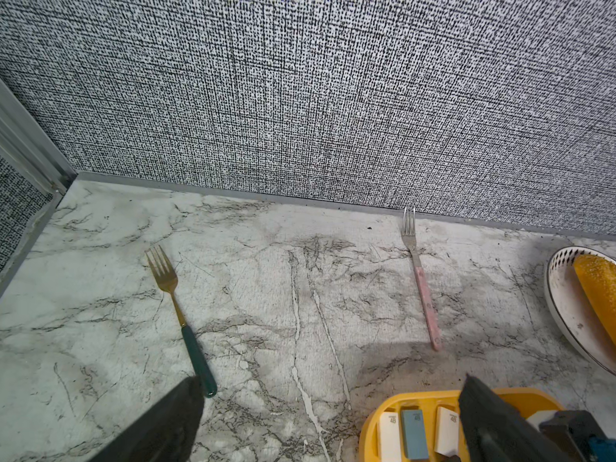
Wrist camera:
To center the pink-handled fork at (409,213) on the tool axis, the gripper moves 148 millimetres right and 81 millimetres down.
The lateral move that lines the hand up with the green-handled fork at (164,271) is 211 millimetres left.
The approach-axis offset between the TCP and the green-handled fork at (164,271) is 228 millimetres.
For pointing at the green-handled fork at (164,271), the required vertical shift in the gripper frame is down.
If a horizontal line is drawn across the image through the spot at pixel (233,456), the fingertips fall above it.
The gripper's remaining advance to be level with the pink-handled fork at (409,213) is 369 millimetres.
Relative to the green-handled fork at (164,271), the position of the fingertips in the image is lower.
